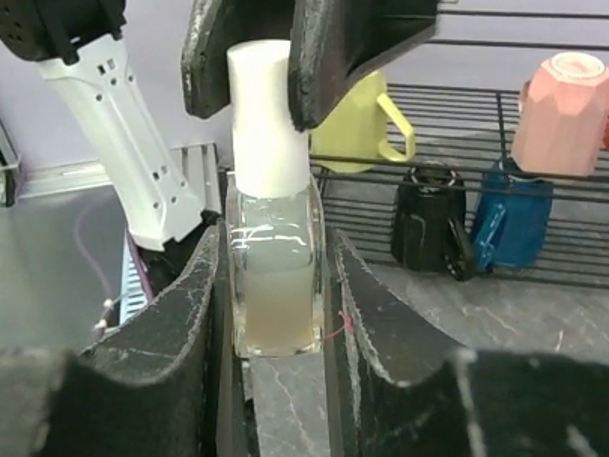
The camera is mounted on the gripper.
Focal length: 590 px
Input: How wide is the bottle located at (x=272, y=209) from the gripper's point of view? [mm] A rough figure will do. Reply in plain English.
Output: Something like 20 millimeters.
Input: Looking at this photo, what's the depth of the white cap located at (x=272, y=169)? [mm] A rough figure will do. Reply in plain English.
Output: Depth: 121 millimeters.
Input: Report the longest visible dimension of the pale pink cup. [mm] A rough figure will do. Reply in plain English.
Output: Somewhere around 119 millimeters.
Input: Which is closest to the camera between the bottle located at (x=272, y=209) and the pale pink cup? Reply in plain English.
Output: I'd say the bottle.
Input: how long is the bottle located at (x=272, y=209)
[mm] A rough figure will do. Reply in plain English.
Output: Looks like 66 millimeters.
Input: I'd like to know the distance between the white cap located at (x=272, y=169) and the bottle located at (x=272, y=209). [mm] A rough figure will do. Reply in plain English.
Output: Just about 9 millimeters.
